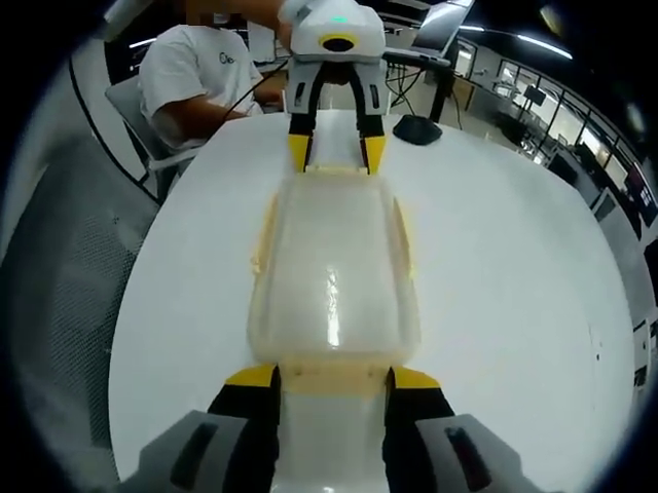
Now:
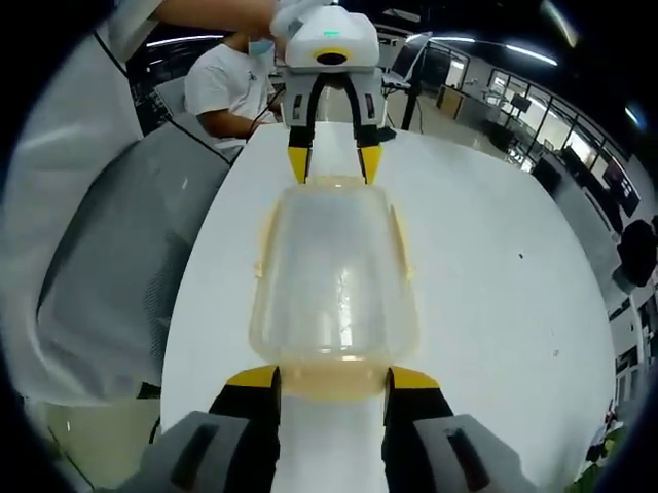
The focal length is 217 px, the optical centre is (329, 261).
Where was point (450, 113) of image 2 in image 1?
[462, 103]
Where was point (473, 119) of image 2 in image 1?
[485, 110]
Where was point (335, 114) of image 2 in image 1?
[339, 103]
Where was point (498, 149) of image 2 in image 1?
[511, 142]
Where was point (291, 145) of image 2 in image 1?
moved
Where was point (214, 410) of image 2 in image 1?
on the gripper
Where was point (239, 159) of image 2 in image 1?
[169, 195]
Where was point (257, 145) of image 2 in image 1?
[205, 160]
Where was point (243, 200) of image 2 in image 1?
[154, 315]
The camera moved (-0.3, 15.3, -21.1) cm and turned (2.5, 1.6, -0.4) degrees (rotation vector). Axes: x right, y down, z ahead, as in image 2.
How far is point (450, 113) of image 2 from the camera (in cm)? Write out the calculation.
In image 1: (462, 103)
Lens distortion: too large to triangulate
Estimated depth ≈ 334.3 cm
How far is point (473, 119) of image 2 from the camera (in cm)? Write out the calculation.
In image 1: (485, 110)
Lens distortion: too large to triangulate
Estimated depth ≈ 315.6 cm
